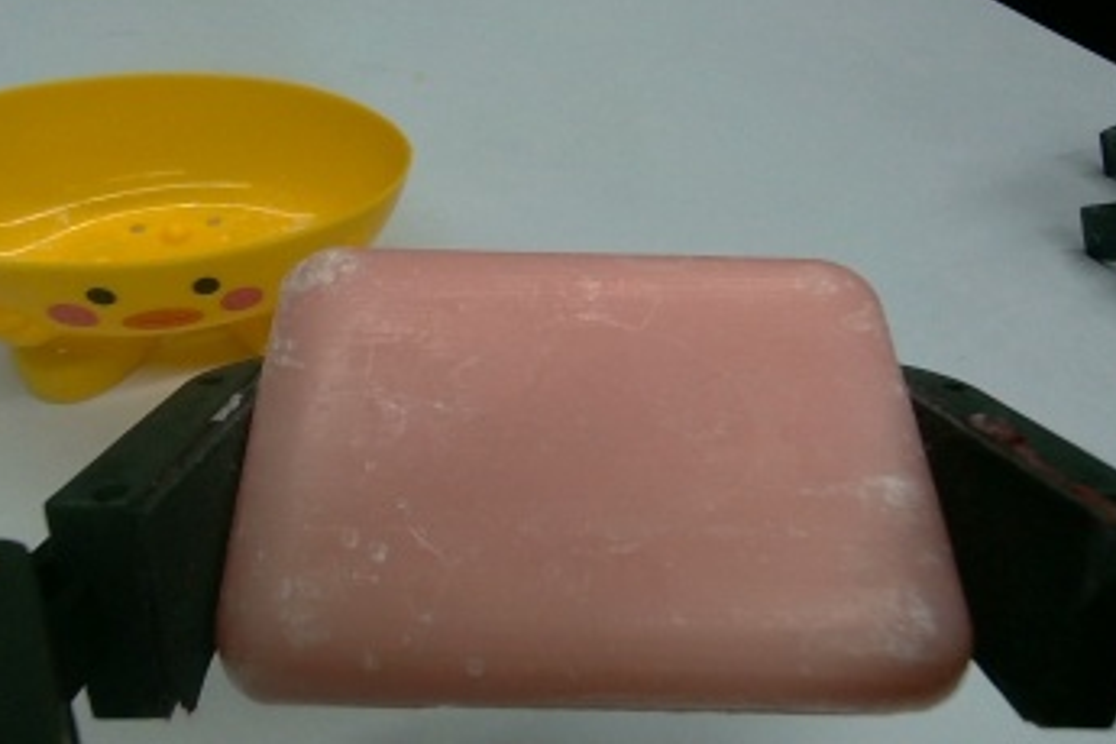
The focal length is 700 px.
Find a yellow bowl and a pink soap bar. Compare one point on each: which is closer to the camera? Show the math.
Yellow bowl: pixel (95, 211), depth: about 19.5 cm
Pink soap bar: pixel (590, 509), depth: about 7.2 cm
Compare the depths: 7.2 < 19.5
Closer: pink soap bar
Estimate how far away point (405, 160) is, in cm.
17.9
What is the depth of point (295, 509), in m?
0.072
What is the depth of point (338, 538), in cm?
7.1
